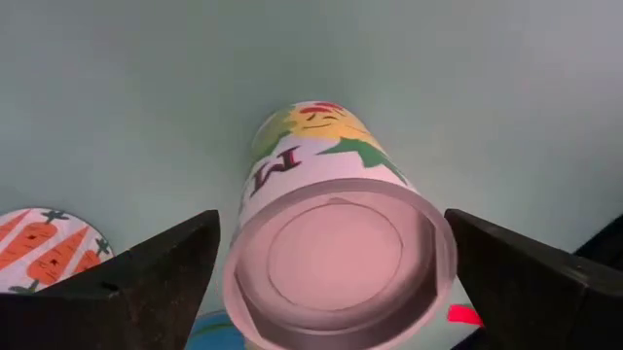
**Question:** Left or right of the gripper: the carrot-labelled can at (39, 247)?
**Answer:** Left for the carrot-labelled can at (39, 247).

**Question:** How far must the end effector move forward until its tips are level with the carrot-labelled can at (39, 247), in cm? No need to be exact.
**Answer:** Roughly 2 cm ahead of the tips.

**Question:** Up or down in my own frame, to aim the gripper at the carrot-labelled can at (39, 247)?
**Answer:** You'd move down.

